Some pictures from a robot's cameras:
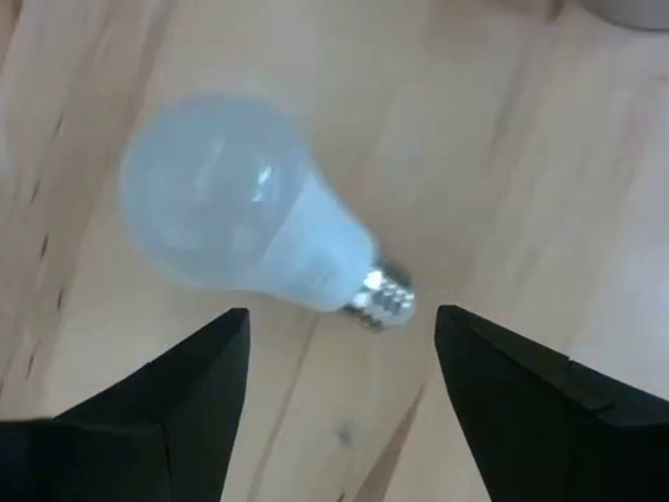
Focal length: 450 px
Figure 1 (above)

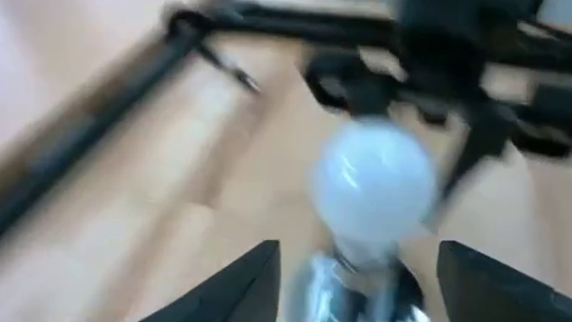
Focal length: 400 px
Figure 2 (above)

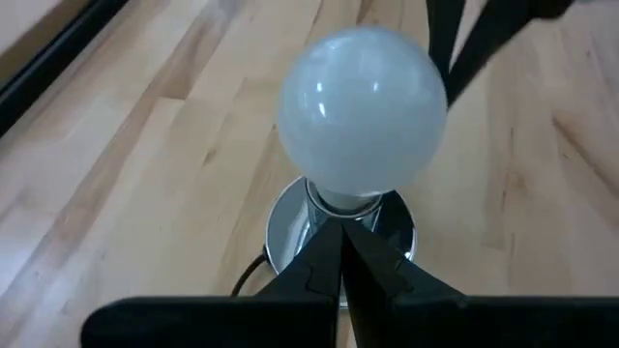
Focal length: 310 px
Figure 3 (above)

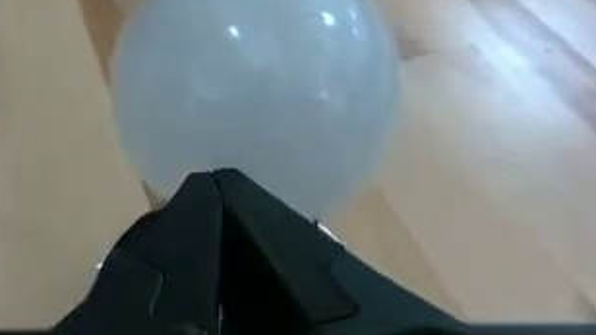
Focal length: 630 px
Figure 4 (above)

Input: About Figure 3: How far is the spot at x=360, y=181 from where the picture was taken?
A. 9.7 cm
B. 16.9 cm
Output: A.
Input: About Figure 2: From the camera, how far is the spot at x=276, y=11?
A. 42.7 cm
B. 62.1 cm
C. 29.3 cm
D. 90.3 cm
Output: B.
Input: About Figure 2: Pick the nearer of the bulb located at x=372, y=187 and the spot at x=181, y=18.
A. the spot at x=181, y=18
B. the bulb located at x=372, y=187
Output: B.
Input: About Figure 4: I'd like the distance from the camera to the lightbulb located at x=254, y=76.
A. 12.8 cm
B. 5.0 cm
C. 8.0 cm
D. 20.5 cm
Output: A.
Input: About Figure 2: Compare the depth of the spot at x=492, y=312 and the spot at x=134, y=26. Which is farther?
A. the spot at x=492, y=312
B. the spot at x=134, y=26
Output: B.
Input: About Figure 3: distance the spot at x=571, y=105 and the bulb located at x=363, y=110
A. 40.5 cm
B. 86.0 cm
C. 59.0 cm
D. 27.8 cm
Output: D.
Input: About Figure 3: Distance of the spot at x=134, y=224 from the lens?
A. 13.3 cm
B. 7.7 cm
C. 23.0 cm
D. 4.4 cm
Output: C.
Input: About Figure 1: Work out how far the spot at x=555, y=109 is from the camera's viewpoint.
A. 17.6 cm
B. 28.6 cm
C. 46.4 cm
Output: A.
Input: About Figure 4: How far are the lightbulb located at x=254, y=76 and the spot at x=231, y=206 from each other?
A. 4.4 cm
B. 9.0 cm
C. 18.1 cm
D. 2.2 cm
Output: A.
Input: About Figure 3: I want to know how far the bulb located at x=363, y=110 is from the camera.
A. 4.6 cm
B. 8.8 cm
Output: B.
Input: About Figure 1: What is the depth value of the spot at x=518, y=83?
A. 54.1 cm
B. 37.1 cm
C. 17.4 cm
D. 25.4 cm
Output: C.
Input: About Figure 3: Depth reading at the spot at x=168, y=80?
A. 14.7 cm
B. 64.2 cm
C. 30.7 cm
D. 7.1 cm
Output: C.
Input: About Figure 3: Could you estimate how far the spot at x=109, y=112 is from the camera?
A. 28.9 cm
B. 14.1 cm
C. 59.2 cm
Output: A.
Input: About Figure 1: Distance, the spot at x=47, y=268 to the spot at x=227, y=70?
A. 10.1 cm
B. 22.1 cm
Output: A.
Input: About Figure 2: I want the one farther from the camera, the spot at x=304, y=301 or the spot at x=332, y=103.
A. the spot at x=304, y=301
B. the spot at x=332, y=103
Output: B.
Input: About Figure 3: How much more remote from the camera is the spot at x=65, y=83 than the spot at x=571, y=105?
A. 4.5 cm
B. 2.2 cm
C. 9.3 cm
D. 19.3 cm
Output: A.
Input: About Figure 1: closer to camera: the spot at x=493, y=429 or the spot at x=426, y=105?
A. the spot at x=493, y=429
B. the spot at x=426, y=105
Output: A.
